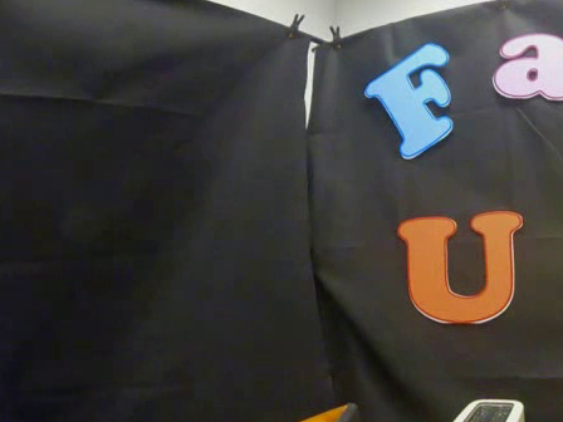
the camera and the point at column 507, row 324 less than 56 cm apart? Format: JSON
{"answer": false}
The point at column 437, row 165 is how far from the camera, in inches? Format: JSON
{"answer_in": 36.4}
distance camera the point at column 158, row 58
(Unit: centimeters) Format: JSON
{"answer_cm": 94.5}
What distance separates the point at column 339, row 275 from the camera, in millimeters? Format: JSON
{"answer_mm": 1059}
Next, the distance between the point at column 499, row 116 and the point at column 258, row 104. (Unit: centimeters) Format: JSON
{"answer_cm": 64.8}
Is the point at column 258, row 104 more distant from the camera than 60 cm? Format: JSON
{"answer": true}
